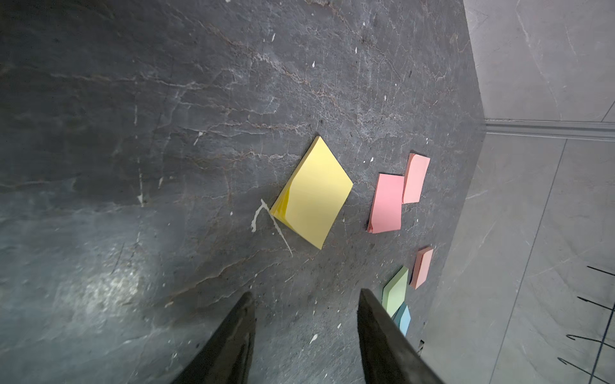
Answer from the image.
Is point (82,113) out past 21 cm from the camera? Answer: No.
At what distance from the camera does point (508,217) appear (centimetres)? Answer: Approx. 67.1 cm.
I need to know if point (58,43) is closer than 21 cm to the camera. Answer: Yes.
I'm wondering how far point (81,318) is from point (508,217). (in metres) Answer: Approx. 0.933 m.
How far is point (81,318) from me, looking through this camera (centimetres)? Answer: Approx. 10.9 cm.
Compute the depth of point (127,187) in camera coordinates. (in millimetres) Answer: Approx. 110 mm.
